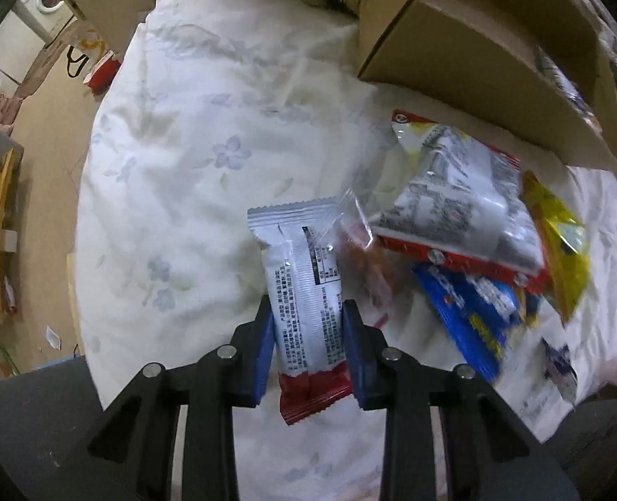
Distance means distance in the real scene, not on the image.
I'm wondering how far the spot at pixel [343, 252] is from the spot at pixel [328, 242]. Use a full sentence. The straight-line distance between the spot at pixel [328, 242] and the spot at pixel [343, 252] is 8 millimeters.
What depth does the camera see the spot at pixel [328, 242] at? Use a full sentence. The spot at pixel [328, 242] has a depth from the camera of 108 millimeters.
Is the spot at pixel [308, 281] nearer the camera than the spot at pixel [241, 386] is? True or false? false
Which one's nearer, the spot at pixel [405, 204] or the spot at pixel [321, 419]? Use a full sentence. The spot at pixel [405, 204] and the spot at pixel [321, 419] differ in depth, and the closer of them is the spot at pixel [405, 204].
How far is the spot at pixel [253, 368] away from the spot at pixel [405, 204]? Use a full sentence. The distance from the spot at pixel [253, 368] to the spot at pixel [405, 204] is 85 millimeters.
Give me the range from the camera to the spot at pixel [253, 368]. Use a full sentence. The camera sees the spot at pixel [253, 368] at a depth of 73 millimeters.
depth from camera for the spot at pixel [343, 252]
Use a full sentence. The range from the camera to the spot at pixel [343, 252] is 111 millimeters.
